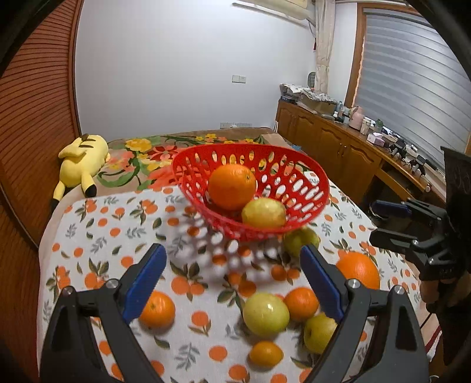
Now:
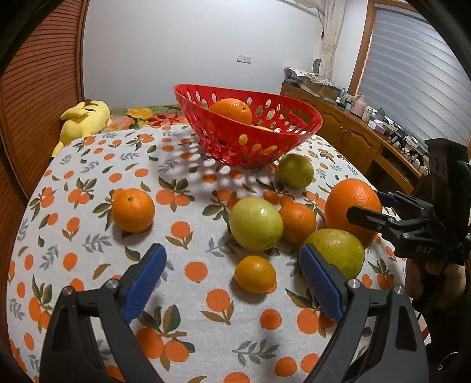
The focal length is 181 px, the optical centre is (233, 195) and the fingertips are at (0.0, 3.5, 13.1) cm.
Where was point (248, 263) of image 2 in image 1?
[260, 348]
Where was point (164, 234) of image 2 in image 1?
[186, 324]
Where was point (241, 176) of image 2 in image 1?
[249, 252]
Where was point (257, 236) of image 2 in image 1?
[267, 330]
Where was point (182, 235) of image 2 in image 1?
[202, 324]
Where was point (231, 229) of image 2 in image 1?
[244, 319]
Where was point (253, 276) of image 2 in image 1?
[264, 359]
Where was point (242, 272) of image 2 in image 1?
[256, 357]
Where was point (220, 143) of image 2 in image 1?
[228, 225]
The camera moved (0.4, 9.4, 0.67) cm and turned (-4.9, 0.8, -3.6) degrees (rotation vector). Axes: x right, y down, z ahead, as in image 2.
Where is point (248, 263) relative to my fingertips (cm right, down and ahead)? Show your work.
In image 1: (260, 348)
Lens distortion: too large to triangulate
Depth by eye ≈ 14.1 cm
Right of the camera ≈ 1.2 cm
Down from the camera ≈ 5.5 cm
From the fingertips = (right, down, depth) − fingertips = (1.2, 5.5, 14.1) − (0.0, 3.5, 13.1) = (1.2, 2.0, 1.0) cm
Between the fingers? no
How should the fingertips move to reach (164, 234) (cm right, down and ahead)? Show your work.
In image 1: (186, 324)
Lens distortion: too large to triangulate
Depth by eye ≈ 17.4 cm
Right of the camera ≈ -7.2 cm
Down from the camera ≈ 3.9 cm
From the fingertips = (right, down, depth) − fingertips = (-7.2, 3.9, 17.4) − (0.0, 3.5, 13.1) = (-7.2, 0.4, 4.3) cm
Between the fingers? no
